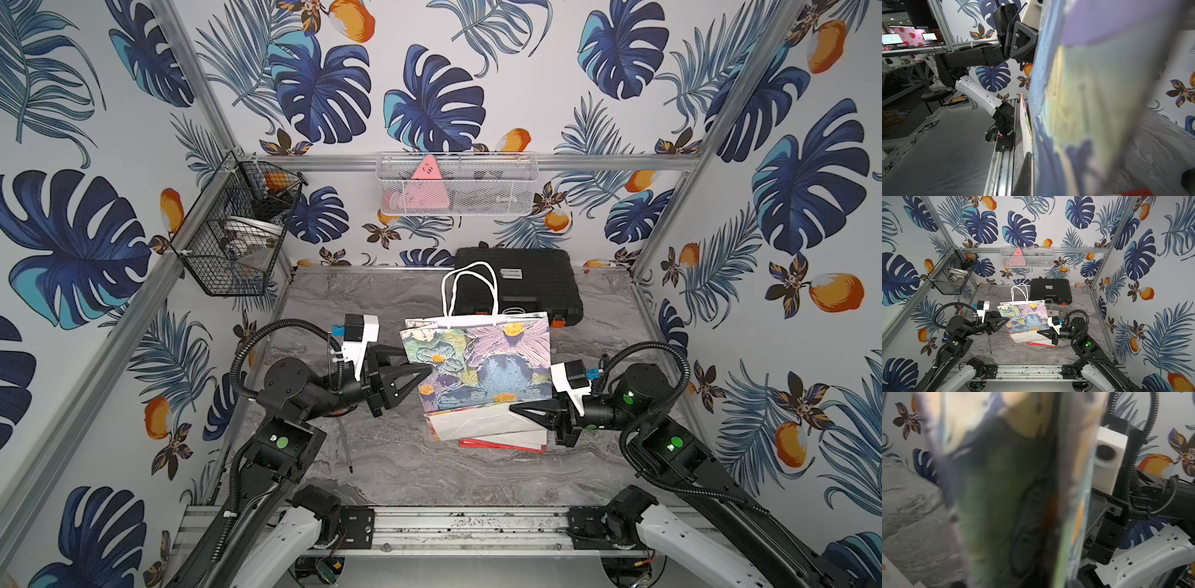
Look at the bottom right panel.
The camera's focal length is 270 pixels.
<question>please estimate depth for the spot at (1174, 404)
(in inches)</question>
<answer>27.2 in</answer>
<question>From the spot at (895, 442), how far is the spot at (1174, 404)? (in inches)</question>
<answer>34.7 in</answer>
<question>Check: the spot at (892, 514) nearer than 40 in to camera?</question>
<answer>yes</answer>
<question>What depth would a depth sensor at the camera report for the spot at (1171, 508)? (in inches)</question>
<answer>17.2 in</answer>
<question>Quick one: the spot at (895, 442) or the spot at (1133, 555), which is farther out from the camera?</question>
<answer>the spot at (895, 442)</answer>
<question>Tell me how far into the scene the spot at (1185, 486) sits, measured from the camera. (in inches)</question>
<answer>18.7 in</answer>
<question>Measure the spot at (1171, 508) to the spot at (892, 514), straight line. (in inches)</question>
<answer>23.8 in</answer>
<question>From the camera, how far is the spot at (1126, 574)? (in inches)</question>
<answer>21.4 in</answer>
